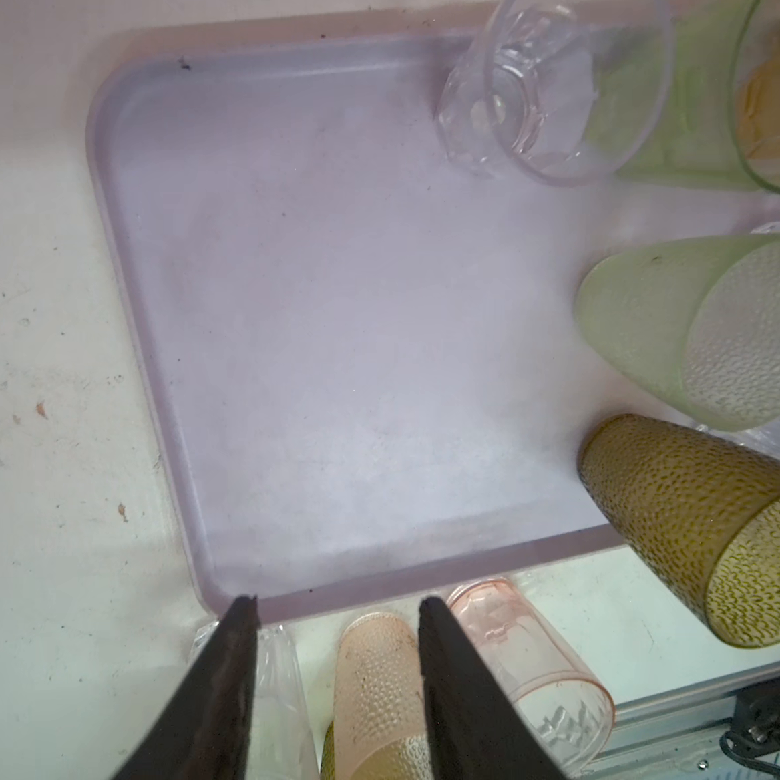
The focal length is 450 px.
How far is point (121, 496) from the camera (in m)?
0.23
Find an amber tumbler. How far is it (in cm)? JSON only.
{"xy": [750, 533], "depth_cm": 17.6}
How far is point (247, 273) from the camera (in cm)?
20.9
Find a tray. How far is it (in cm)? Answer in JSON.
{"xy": [380, 388], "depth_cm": 23.7}
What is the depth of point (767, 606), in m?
0.20
